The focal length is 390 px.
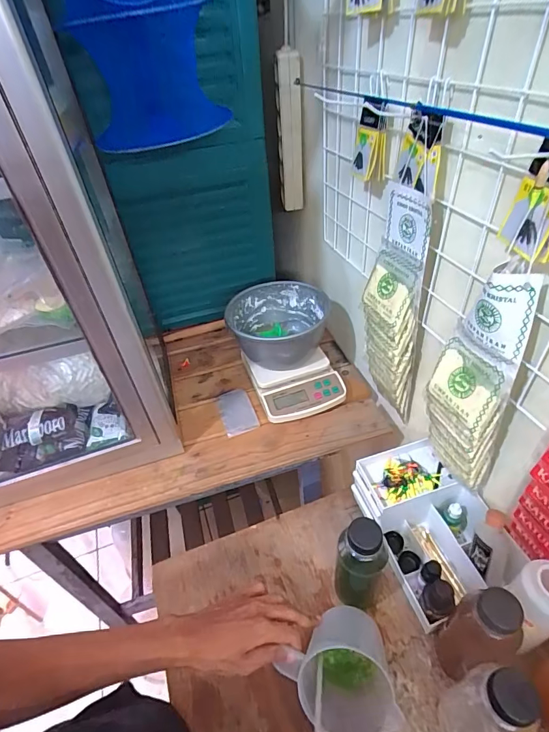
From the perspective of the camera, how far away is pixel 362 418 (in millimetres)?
728

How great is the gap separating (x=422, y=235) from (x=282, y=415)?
1.251ft

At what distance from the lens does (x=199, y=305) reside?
37.89 inches

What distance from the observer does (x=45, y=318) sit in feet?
1.881

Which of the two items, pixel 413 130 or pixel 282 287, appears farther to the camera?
pixel 282 287

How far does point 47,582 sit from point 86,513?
1033mm

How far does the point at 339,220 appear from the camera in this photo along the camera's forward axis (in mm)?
739

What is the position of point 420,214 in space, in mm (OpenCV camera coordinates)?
(181, -187, 489)

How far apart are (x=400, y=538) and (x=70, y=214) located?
64.7cm

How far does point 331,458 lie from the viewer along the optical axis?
786 mm

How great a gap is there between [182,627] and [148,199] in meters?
0.725

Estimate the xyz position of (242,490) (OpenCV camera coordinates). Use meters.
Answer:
(-0.117, 0.463, 1.464)

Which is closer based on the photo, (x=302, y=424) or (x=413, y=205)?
(x=413, y=205)

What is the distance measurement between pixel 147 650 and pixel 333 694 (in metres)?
0.236

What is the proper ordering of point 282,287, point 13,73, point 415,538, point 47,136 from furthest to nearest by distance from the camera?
1. point 282,287
2. point 415,538
3. point 47,136
4. point 13,73

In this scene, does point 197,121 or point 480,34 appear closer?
point 480,34

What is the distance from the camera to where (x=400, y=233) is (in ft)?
1.752

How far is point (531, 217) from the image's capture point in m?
0.356

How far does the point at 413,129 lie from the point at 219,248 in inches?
20.85

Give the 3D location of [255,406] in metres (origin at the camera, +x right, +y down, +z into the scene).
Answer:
(-0.038, 0.079, 0.778)

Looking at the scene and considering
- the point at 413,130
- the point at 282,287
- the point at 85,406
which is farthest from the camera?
the point at 282,287

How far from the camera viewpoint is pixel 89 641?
0.408 m

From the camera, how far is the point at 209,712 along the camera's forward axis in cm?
50.4
